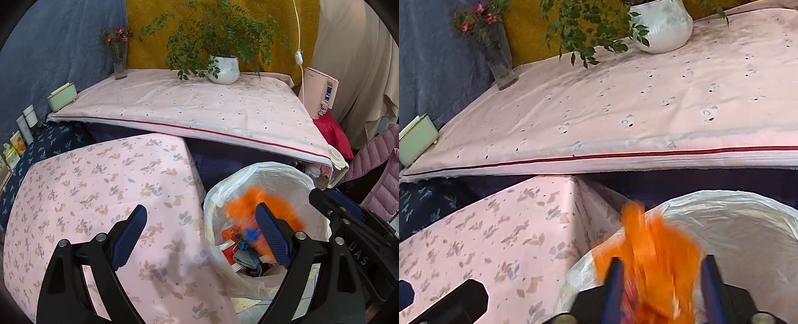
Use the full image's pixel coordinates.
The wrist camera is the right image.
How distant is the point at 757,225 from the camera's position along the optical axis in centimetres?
23.6

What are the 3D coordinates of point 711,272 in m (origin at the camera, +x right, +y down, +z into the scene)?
(0.040, 0.040, 0.095)

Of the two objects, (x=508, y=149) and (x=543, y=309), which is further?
(x=508, y=149)

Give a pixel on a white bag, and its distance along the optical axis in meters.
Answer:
[796, 249], 0.196 meters

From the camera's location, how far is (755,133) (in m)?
0.292

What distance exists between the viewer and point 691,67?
1.754ft

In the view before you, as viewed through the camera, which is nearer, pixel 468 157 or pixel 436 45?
pixel 468 157

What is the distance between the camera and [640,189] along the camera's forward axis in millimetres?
628

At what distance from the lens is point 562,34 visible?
659 mm

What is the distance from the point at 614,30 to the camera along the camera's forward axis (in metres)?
0.683

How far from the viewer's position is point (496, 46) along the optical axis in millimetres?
1137

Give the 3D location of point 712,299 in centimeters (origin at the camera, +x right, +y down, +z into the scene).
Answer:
(3.5, 4.4, 8.1)

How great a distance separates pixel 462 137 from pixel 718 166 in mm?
790

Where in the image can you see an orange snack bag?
(651, 301)

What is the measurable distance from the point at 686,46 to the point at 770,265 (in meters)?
0.582

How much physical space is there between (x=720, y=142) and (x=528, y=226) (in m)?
0.274

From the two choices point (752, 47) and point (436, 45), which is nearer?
point (752, 47)

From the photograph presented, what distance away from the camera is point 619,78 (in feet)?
2.058

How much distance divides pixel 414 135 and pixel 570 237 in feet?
2.929
